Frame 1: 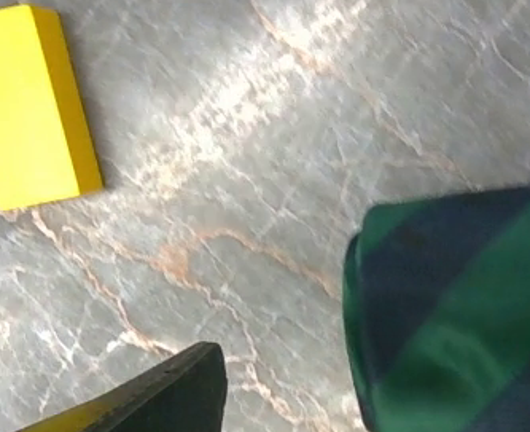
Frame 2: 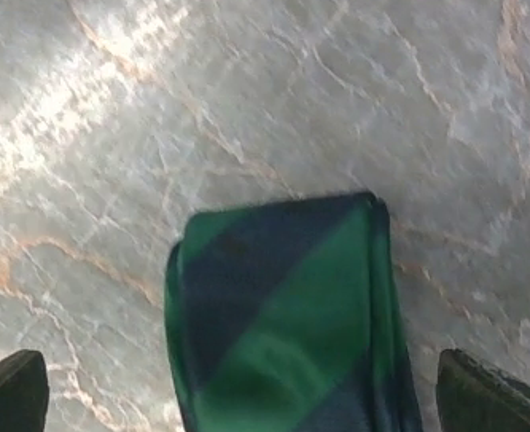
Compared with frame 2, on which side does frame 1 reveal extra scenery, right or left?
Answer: Left
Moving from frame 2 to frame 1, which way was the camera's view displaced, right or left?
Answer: Left
